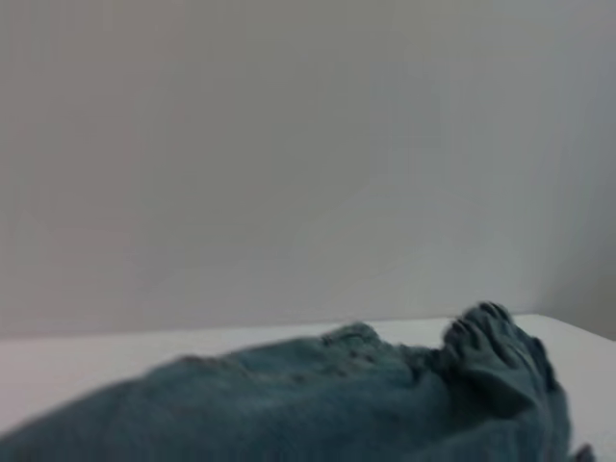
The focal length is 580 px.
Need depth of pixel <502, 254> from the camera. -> 25.7 inches
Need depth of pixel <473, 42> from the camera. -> 21.4 inches
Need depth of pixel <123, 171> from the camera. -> 15.4 inches
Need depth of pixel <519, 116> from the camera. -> 23.9 inches
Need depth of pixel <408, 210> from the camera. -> 21.8 inches
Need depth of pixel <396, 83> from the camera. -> 19.9 inches
